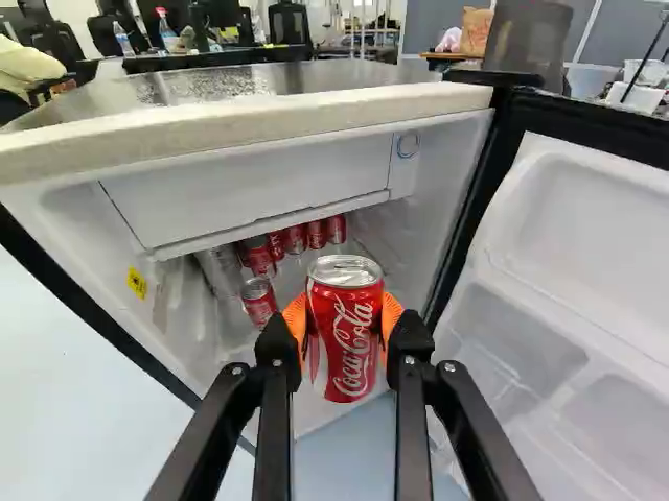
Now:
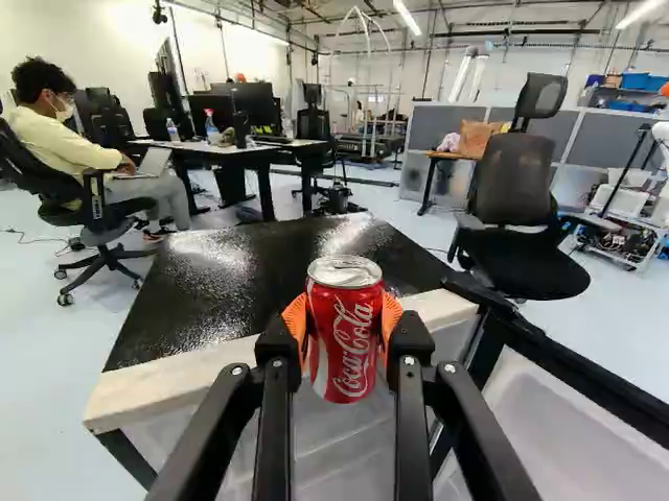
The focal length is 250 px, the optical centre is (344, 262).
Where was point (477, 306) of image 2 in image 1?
[490, 90]
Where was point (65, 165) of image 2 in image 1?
[7, 80]
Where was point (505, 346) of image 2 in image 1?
[526, 132]
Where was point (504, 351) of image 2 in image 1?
[525, 138]
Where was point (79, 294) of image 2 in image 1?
hidden
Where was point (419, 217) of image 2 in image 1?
hidden
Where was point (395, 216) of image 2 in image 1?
hidden
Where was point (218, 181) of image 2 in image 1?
hidden
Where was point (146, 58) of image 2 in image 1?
out of view
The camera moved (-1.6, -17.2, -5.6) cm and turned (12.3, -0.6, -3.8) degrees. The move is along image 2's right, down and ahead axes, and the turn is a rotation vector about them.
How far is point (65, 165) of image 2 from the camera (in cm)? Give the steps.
Match in image 1: (7, 80)
Lens distortion: too large to triangulate
Depth ≈ 114.0 cm
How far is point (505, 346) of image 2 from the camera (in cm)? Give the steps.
Match in image 1: (526, 132)
Lens distortion: small
With the camera's turn undone = (526, 132) rotated by (-12.3, 0.6, 3.8) degrees = (522, 205)
Parallax in y = 205 - 346 = -141 px
Pixels from centre = 205 - 262 = -57 px
Depth = (focal length · move down - pixels from centre · move ahead) / parallax = (250 · (-17.2) - (-57) · (-5.6)) / (-141) = (-4300 - 319.2) / (-141) = -4619.2 / (-141) = 32.8 cm
